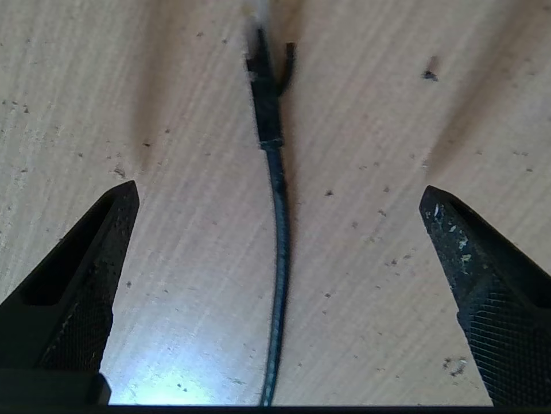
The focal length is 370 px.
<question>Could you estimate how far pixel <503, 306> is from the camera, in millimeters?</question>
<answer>82 millimeters</answer>
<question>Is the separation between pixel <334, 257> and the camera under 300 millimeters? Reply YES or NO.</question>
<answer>YES</answer>
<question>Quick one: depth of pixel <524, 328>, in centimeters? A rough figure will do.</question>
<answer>8 centimeters</answer>
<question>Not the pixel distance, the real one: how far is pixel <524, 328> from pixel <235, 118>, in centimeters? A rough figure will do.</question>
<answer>10 centimeters</answer>
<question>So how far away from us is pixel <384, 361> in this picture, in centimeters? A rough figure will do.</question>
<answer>18 centimeters</answer>
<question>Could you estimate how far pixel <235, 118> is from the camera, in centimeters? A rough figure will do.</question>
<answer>13 centimeters</answer>
